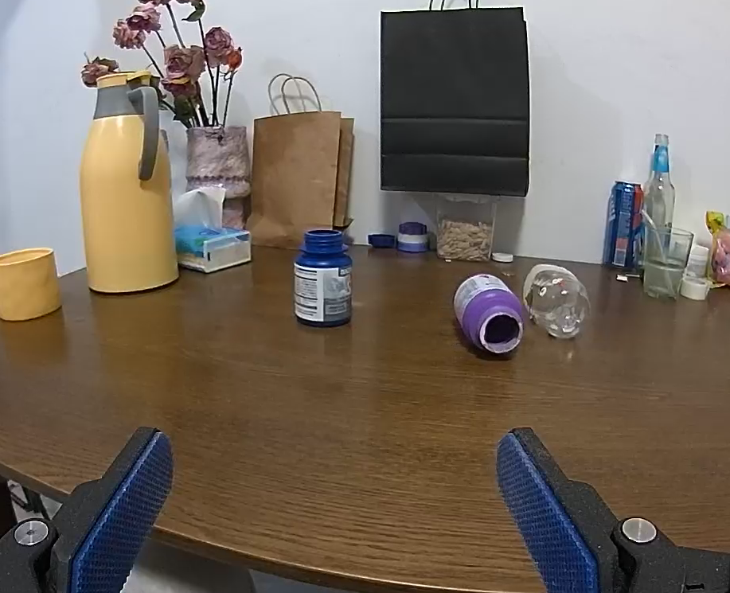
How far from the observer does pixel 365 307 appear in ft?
1.974

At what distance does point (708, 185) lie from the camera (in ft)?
2.607

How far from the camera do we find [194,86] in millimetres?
797

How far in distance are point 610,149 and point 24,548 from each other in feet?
3.248

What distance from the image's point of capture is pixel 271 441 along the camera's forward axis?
322 millimetres

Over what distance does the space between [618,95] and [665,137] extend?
12.1 cm

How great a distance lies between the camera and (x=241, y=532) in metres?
0.237

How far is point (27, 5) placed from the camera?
98.3 centimetres

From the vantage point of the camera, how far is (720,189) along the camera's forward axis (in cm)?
78.9

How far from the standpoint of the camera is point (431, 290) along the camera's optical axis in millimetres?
677

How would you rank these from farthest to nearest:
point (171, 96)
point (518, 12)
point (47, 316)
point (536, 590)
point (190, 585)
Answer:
point (171, 96) > point (518, 12) > point (47, 316) > point (190, 585) > point (536, 590)

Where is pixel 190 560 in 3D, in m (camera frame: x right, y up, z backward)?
(-0.146, -0.227, -0.357)

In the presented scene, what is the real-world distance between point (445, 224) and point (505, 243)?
6.15 inches

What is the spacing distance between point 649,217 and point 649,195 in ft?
0.353

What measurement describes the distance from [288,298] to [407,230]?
374 mm

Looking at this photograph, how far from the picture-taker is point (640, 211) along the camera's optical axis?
2.643ft

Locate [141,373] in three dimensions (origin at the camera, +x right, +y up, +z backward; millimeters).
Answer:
(-201, -70, -407)

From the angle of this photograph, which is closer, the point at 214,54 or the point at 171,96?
the point at 214,54

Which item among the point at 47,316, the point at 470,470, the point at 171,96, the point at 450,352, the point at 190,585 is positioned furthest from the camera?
the point at 171,96

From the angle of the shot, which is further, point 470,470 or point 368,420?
point 368,420

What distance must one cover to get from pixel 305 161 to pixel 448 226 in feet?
0.955

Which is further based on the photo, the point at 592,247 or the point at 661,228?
the point at 592,247

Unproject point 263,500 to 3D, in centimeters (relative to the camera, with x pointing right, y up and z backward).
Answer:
(-5.8, -11.8, -26.2)
